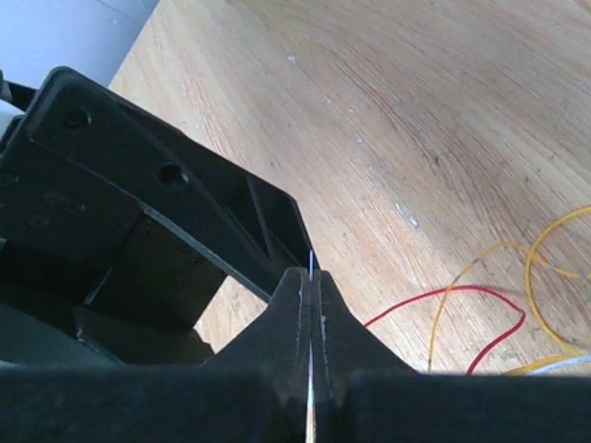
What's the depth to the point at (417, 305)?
approx. 31.0 centimetres
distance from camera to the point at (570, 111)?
approx. 27.0 centimetres
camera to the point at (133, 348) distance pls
approx. 18.7 centimetres
